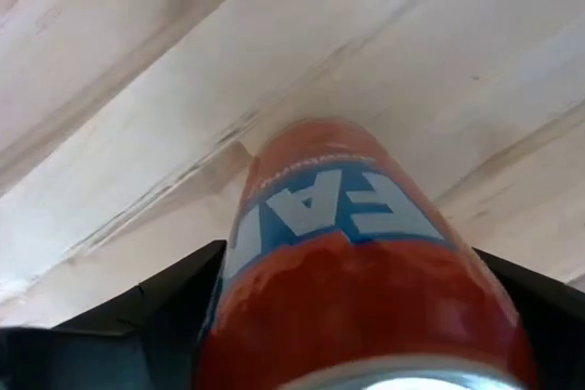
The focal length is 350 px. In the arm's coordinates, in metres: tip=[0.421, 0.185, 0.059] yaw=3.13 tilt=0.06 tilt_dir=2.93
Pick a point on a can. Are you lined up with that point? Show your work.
Can: at (365, 304)
Spot straight below the gripper: (327, 187)
Error right in the picture ≈ -0.006 m, after correcting for the viewing angle (in raw pixels, the point is right of the landing spot)
Error up in the picture ≈ 0.021 m, after correcting for the viewing angle (in raw pixels, the point is below the landing spot)
Picture right, in the arm's axes = (cos(yaw), sin(yaw)) = (cos(3.13), sin(3.13)) = (-1.000, 0.012)
Picture up, in the arm's axes = (-sin(yaw), cos(yaw)) = (-0.012, -1.000)
Move = error right * picture right + error up * picture up = -0.006 * (-1.000, 0.012) + 0.021 * (-0.012, -1.000) = (0.006, -0.021) m
Goal = tip + move = (0.421, 0.185) + (0.006, -0.021) = (0.427, 0.164) m
Distance to move = sqrt(0.006^2 + (-0.021)^2) = 0.022 m
Lined up (within 0.02 m)? 0.022 >= 0.02, so no
